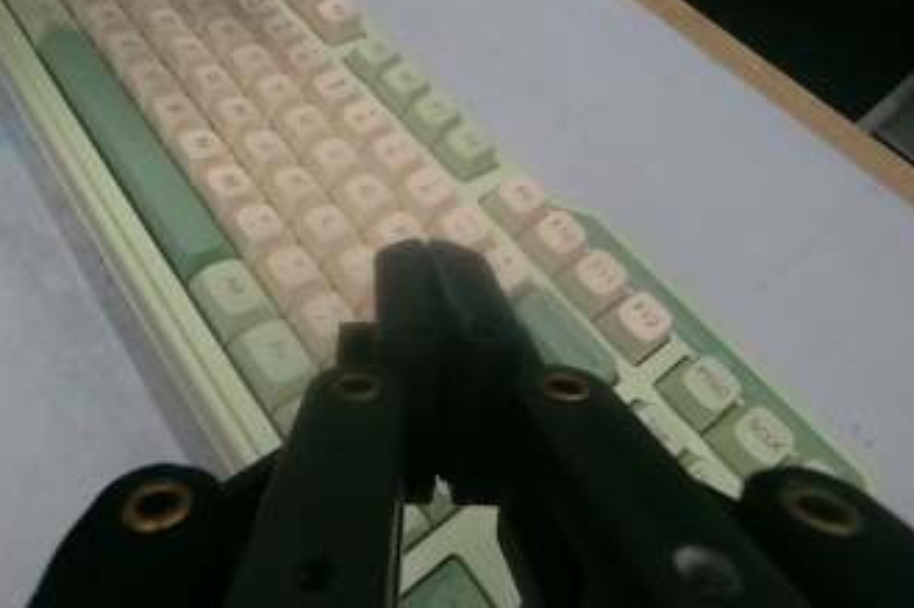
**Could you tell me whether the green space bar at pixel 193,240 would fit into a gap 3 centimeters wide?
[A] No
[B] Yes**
[B]

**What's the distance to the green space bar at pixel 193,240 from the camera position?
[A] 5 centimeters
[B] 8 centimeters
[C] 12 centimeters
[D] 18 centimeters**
[D]

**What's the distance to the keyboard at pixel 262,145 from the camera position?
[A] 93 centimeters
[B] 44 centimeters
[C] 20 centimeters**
[C]

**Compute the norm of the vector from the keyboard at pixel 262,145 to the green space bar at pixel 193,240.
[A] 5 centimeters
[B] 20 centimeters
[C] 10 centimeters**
[A]

